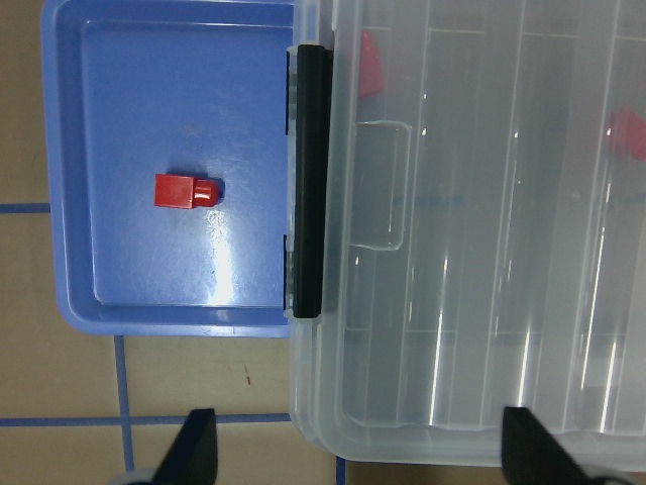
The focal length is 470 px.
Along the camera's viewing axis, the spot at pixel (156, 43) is 457 mm out.
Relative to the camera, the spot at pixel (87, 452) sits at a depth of 519 mm.
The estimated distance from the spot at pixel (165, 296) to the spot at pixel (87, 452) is 202 mm.
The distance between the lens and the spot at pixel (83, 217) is 473 mm.
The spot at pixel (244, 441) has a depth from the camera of 520 mm.
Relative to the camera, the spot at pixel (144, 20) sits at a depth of 452 mm.
